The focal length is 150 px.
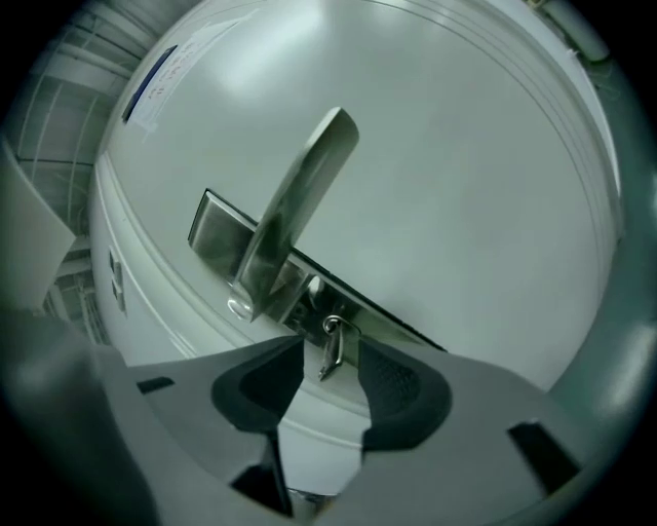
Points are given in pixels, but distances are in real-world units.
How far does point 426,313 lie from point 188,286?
0.952 feet

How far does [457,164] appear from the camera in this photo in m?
0.104

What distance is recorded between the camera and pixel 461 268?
120mm

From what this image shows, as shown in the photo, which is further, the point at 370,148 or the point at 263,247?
the point at 370,148

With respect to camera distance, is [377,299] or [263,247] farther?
[377,299]

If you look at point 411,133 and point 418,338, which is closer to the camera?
point 411,133

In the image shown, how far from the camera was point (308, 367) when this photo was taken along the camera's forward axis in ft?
0.538

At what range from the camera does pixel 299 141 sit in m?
0.120

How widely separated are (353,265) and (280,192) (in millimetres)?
87

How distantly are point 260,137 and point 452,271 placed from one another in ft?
0.743

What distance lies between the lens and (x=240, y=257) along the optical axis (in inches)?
5.31

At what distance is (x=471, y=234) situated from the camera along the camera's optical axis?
0.113 m

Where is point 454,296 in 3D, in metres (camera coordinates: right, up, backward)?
(0.122, -0.034, -0.125)

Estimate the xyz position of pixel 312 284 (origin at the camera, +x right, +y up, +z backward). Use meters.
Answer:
(-0.014, -0.019, -0.129)

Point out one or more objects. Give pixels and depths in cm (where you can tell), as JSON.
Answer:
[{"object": "small metal key", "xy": [329, 354]}, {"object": "handle", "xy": [299, 207], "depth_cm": 7.0}]

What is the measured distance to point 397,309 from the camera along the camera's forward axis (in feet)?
0.434

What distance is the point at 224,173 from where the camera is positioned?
134 mm

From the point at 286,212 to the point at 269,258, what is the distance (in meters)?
0.025
